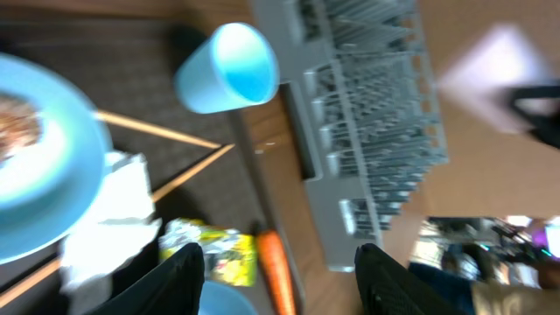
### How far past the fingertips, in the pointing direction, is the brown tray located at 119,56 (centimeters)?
20.5 centimeters

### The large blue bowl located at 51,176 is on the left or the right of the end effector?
left

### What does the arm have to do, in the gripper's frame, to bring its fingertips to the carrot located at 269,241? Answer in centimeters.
1.5 centimeters to the left, 16.8 centimeters down, 19.1 centimeters forward

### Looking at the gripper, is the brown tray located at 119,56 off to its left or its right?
left

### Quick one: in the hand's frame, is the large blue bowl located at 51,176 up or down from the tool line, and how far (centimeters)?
3.1 centimeters down

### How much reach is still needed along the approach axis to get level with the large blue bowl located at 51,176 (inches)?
4.3 inches

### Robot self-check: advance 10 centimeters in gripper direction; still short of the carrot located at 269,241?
yes

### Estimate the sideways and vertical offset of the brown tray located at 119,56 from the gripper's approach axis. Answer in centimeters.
15.1 centimeters to the left, 4.2 centimeters up

